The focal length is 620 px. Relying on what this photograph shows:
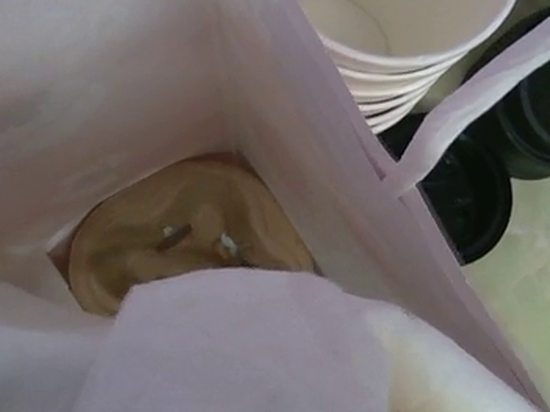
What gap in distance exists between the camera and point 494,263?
0.371m

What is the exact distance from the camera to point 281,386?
65 millimetres

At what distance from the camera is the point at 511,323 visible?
36.6 centimetres

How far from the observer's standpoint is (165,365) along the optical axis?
67mm

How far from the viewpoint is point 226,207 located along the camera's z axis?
0.285 meters

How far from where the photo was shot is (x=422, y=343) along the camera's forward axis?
0.075 metres

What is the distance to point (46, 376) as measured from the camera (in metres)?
0.073

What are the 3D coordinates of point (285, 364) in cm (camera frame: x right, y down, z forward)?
(0.1, 1.8, 6.8)

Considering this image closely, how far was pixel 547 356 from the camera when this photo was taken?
364 millimetres

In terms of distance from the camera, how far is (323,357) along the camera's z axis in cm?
6.9
